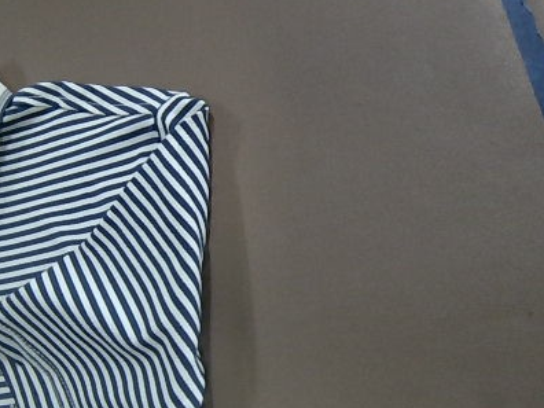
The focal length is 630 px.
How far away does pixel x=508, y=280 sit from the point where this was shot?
Depth: 24.0 cm.

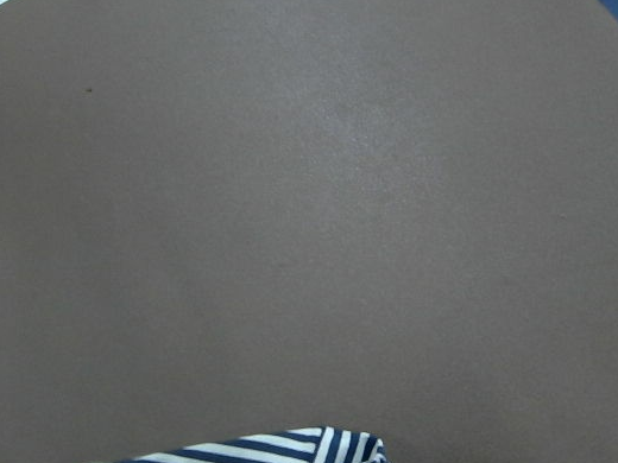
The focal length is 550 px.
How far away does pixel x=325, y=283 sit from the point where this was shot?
Depth: 20.8 cm.

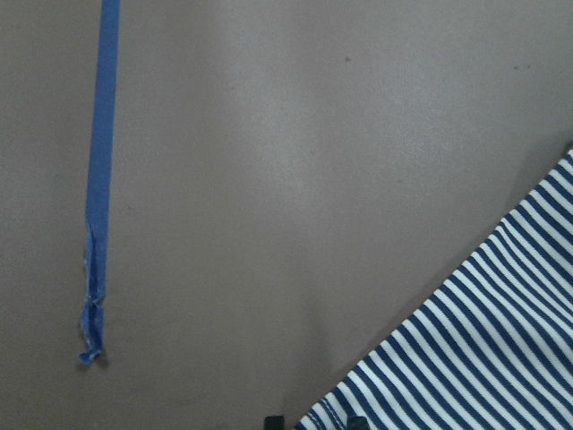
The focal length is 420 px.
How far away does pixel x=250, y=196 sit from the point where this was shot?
Depth: 18.9 cm.

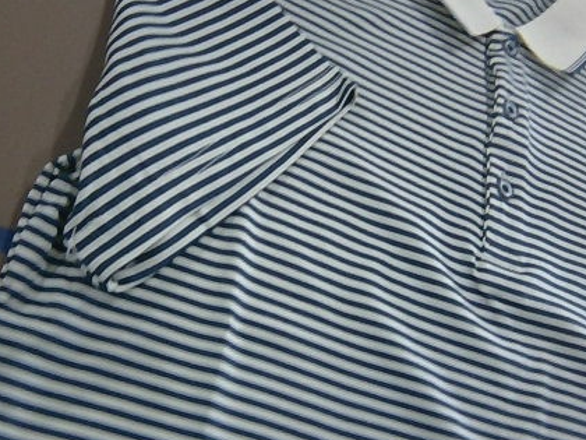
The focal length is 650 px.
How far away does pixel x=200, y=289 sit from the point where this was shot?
Depth: 26.5 cm.

